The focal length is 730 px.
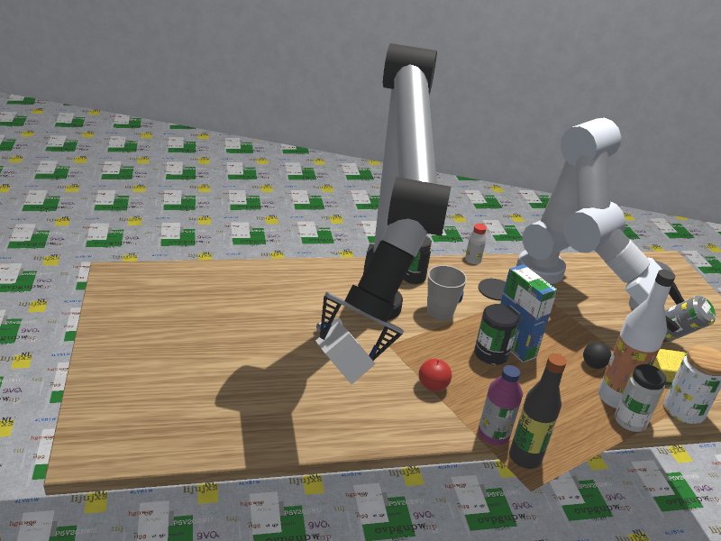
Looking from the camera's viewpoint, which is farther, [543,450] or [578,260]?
[578,260]

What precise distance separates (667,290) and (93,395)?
1.06 meters

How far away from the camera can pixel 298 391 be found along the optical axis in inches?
54.81

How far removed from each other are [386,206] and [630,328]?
1.693 ft

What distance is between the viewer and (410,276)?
5.609 ft

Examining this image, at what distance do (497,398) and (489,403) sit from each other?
25 mm

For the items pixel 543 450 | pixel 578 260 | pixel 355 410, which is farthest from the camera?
pixel 578 260

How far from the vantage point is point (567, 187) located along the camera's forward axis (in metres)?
1.64

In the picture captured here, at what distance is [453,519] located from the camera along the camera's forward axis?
6.822ft

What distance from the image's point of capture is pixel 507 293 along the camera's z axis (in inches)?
59.62

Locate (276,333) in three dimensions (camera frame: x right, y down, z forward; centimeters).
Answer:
(-17.8, 13.2, 152.9)

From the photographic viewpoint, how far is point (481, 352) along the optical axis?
59.21 inches

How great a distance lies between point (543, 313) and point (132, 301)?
34.13 inches

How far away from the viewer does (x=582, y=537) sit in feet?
6.80

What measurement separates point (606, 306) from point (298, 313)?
0.74 metres

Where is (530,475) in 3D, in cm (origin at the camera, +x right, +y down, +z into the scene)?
(29.9, 36.0, 127.6)

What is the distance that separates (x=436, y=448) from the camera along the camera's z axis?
1.31m

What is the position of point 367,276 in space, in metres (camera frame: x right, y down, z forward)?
(0.010, 0.009, 1.068)

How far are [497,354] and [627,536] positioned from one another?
3.195 feet

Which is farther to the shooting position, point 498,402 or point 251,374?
point 251,374

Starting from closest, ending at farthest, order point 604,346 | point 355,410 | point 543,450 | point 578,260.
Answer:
point 543,450 → point 355,410 → point 604,346 → point 578,260

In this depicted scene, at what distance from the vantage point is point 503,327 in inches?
57.12

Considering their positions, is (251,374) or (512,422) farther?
(251,374)
